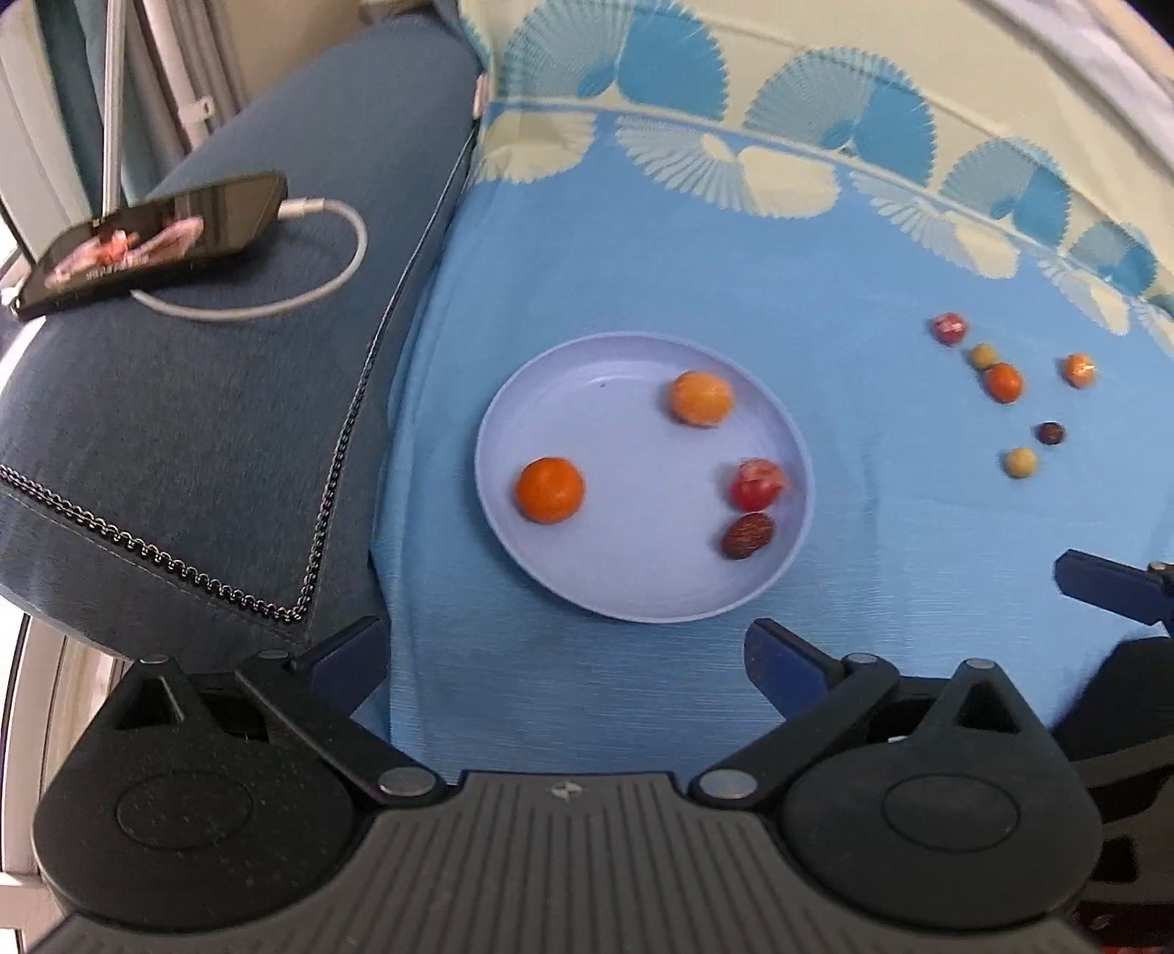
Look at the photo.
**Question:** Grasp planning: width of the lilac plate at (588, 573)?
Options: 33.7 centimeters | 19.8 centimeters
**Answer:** 19.8 centimeters

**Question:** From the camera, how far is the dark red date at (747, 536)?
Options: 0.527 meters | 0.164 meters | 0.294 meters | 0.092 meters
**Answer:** 0.294 meters

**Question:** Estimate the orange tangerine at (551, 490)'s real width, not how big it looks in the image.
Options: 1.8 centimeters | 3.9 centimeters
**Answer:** 3.9 centimeters

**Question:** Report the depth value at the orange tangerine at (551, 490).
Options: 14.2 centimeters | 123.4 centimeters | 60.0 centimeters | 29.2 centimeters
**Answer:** 29.2 centimeters

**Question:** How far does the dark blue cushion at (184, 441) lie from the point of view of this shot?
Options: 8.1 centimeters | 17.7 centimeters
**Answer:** 17.7 centimeters

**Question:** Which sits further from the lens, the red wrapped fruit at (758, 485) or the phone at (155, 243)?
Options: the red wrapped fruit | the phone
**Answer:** the red wrapped fruit

